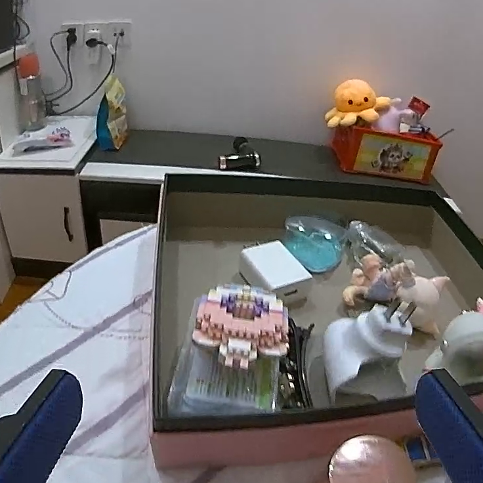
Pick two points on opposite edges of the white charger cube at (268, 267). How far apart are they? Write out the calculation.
Actual span ≈ 5.7 cm
Edges: (250, 247), (299, 300)
Span in the image = sqrt((299 - 250)^2 + (300 - 247)^2) = 72 px
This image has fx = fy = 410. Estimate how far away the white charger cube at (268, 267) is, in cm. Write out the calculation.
Distance from the camera = focal length * actual span / span in the image = 410 * 5.7 / 72 = 32.5 cm
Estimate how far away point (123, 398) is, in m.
0.235
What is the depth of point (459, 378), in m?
0.224
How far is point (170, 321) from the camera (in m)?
0.283
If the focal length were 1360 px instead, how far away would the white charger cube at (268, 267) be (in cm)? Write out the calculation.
Distance from the camera = focal length * actual span / span in the image = 1360 * 5.7 / 72 = 107.7 cm
